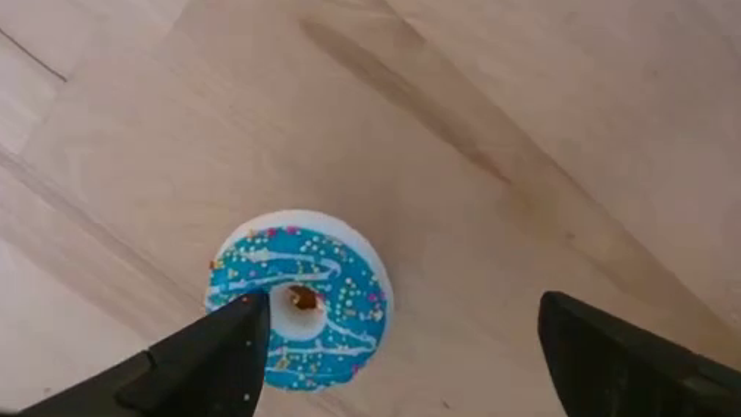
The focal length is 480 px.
Measured at the fingertips, my distance to the blue-iced donut near x=300, y=306 is 3.1 cm.
